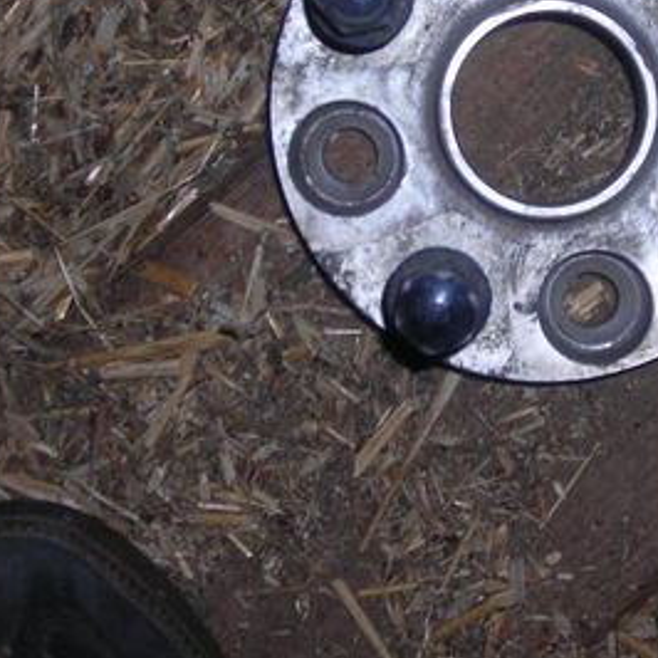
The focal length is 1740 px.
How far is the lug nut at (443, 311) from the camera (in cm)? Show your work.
Edge pixels: (436, 247), (436, 362)
True span ≈ 2.8 cm
Span in pixels = 362 - 247 = 115 px
Distance from the camera = focal length × true span / span in pixels = 1740 × 2.8 / 115 = 42.4 cm
